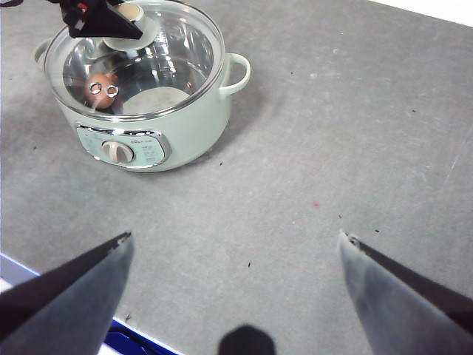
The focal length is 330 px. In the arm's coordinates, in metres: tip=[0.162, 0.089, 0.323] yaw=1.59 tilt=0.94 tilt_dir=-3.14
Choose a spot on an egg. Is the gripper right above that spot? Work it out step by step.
Egg: pixel (100, 82)
Spot straight below the gripper: (233, 341)
Offset right in the image ≈ -0.205 m
Offset up in the image ≈ 0.334 m
Image right, in the arm's axes = (cos(yaw), sin(yaw)) = (cos(1.59), sin(1.59)) = (-0.019, 1.000)
Image up, in the arm's axes = (-sin(yaw), cos(yaw)) = (-1.000, -0.019)
Move = offset right × image right + offset up × image up = -0.205 × (-0.019, 1.000) + 0.334 × (-1.000, -0.019) = (-0.330, -0.211) m
Goal = tip + move = (0.162, 0.089) + (-0.330, -0.211) = (-0.168, -0.122) m
Distance to move = √((-0.330)² + (-0.211)²) = 0.392 m
Lined up (within 0.02 m)? 0.392 ≥ 0.02, so no
